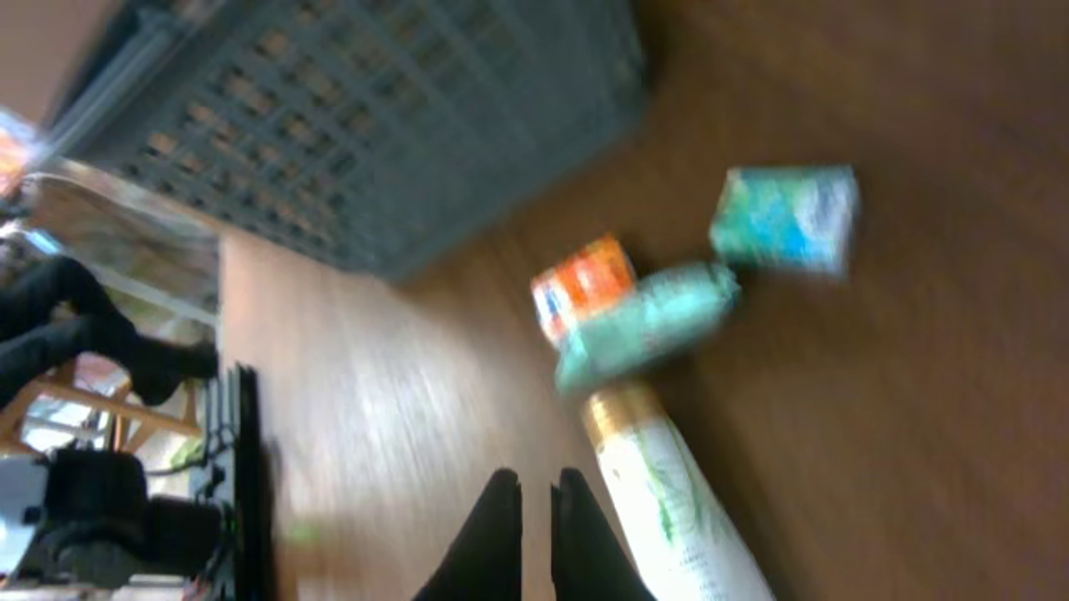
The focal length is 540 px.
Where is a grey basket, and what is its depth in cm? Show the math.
Location: (354, 124)
Endpoints: (64, 139), (613, 139)
Size in pixels = 613 - 64 = 549 px
Real size ≈ 38.7 cm
Depth = focal length * real size / size in pixels = 540 * 38.7 / 549 = 38.1 cm
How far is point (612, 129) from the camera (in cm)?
46.4
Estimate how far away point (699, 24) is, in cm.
48.7
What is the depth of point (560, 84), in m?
0.405
